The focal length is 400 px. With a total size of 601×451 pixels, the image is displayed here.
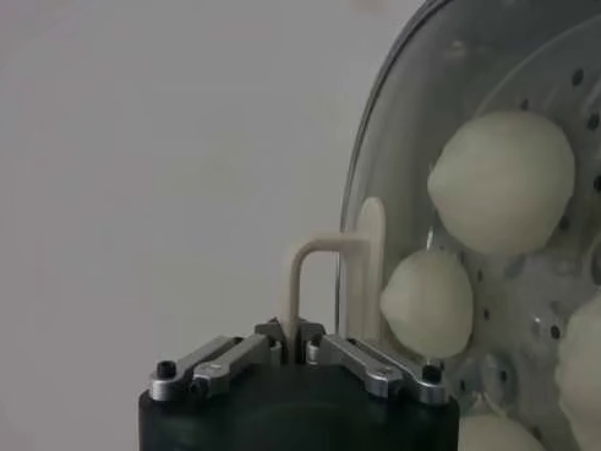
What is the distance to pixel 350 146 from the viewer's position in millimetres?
504

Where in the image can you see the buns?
(504,184)

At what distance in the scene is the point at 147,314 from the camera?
1.593 ft

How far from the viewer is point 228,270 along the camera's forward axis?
19.52 inches

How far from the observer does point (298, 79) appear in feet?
1.61

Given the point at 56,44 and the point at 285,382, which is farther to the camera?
the point at 56,44

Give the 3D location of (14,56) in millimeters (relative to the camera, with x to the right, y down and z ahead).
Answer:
(-335, -197, 445)

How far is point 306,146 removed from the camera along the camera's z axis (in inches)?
19.60

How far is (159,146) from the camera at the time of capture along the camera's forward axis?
1.554ft

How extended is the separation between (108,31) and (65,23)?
50 mm

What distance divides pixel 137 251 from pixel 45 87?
0.22 meters

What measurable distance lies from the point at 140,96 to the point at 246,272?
0.813 feet

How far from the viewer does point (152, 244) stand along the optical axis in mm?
481

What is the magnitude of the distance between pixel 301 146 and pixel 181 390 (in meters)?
0.39

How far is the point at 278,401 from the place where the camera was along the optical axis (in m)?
0.14

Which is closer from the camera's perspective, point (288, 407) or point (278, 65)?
point (288, 407)

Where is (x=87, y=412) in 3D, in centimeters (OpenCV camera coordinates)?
(-26.7, 23.4, 48.3)

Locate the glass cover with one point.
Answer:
[393,147]

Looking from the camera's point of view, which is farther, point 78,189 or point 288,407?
point 78,189
